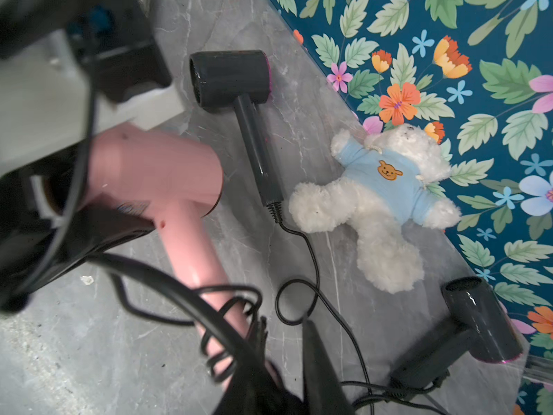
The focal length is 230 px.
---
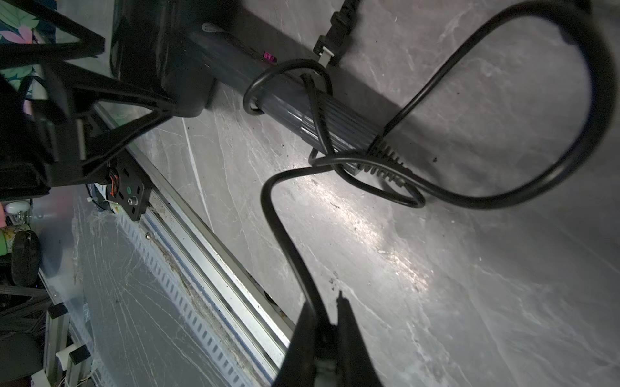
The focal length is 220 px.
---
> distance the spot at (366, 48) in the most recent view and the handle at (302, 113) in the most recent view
7.0 cm
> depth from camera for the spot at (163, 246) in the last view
30.6 cm
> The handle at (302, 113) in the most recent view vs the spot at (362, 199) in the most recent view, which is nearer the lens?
The handle at (302, 113) in the most recent view
